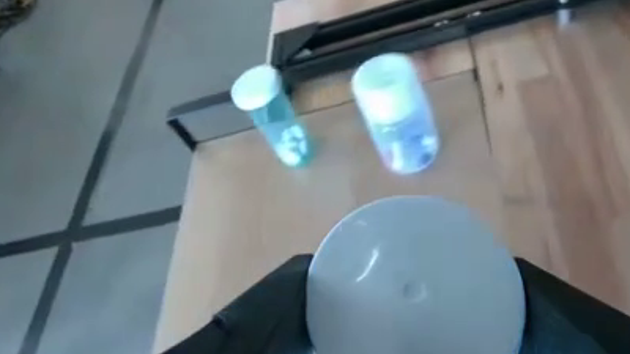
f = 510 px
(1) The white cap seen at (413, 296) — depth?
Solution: 0.09 m
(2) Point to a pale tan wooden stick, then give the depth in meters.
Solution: Pale tan wooden stick not found
